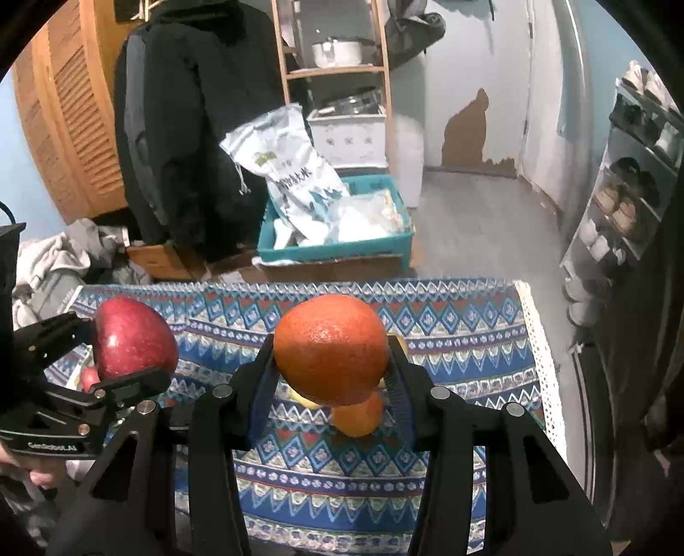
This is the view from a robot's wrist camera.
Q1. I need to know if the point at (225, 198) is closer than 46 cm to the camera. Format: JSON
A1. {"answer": false}

